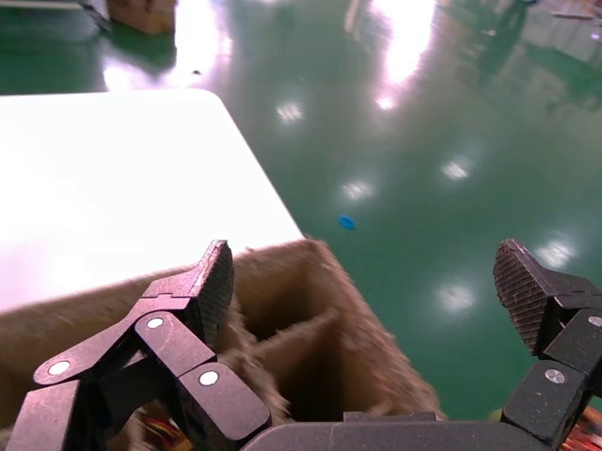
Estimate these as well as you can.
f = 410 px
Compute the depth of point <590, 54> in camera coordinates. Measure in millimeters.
4334mm
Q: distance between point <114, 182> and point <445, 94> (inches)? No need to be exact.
105in
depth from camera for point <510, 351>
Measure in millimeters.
1464mm
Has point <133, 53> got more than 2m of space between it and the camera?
yep
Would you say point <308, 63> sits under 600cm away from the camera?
yep
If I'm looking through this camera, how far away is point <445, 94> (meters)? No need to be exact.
2.89m
